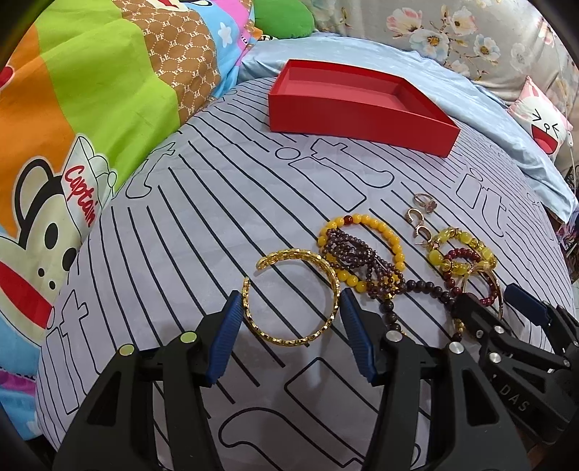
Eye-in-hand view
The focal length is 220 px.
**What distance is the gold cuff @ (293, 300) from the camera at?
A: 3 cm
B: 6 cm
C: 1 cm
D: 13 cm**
D

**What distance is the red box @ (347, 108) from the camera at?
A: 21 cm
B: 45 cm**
A

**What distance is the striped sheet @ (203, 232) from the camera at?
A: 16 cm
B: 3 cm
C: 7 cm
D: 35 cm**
A

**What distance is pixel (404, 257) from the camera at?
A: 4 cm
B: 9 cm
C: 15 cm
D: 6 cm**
C

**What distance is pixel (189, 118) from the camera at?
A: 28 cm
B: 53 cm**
A

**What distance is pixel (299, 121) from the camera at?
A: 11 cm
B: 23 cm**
B

